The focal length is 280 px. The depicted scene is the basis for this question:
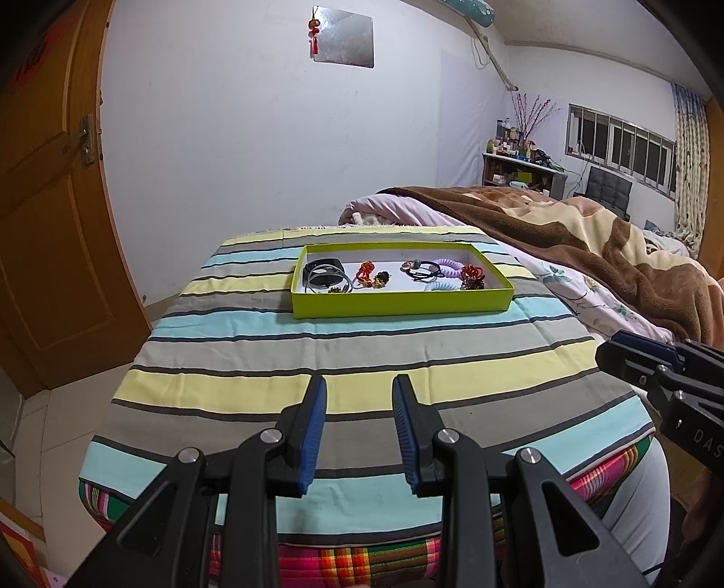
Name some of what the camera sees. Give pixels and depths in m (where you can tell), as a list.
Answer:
- striped cloth (316, 357): 0.272 m
- purple coil tie (444, 265)
- brown blanket (588, 244): 0.647 m
- black wristband (324, 271)
- shallow lime-green box (401, 305): 0.318 m
- wooden door (40, 203)

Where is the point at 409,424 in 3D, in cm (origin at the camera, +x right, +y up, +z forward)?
(1.7, -3.6, 8.3)

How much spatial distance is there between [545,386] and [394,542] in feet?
0.681

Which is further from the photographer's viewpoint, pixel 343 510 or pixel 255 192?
pixel 255 192

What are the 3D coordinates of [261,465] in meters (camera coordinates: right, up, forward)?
(-0.025, -0.040, 0.061)

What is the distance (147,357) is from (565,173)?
2.989 m

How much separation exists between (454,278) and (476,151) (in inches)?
90.44

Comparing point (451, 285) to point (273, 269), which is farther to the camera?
point (273, 269)

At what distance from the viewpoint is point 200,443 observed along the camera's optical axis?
18.0 centimetres

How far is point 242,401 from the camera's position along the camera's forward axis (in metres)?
0.222

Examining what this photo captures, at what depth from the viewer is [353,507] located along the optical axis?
14.9 cm

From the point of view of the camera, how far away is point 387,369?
258 millimetres

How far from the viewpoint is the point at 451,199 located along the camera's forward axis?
0.837 m

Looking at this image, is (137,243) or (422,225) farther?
(137,243)

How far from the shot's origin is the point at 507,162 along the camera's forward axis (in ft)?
6.804

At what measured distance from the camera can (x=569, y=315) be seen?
0.322 metres

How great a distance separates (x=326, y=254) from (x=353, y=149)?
4.254 ft

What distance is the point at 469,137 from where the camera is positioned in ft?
6.157
